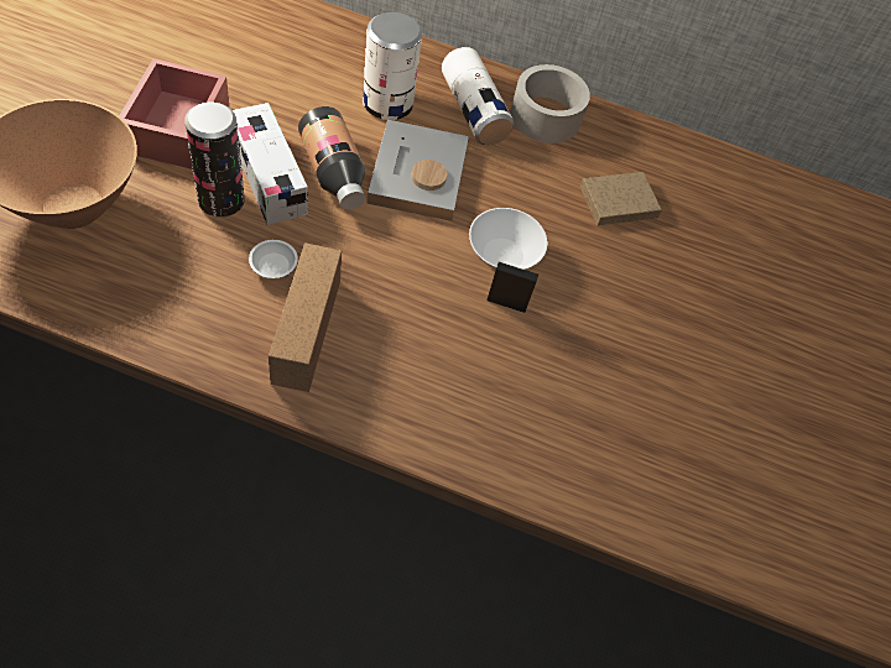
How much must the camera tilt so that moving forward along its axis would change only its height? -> 33°
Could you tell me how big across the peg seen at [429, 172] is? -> 43 mm
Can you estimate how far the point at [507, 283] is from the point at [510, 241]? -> 99 mm
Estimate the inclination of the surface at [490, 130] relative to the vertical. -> 1°
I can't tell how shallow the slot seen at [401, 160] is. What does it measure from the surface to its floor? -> 6 mm
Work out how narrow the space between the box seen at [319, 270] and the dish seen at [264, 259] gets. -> 9 mm
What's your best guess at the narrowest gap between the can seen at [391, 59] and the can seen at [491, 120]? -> 49 mm
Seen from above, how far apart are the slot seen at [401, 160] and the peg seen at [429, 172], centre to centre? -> 41 mm
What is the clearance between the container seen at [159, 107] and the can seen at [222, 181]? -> 30 mm
